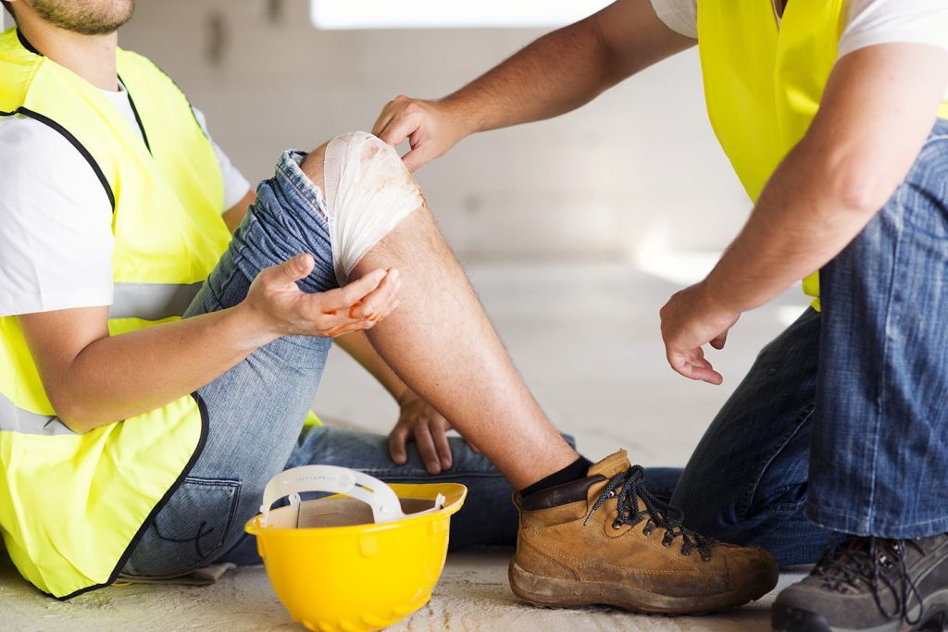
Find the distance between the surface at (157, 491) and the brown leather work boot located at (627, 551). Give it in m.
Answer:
0.534 m
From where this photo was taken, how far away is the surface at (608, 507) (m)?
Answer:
1.736 m
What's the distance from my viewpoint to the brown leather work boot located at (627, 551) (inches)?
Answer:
68.4 in
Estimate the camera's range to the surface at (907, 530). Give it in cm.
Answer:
162.5 cm
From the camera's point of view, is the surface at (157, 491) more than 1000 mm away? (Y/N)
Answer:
Y
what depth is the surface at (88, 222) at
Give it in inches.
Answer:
69.2 in
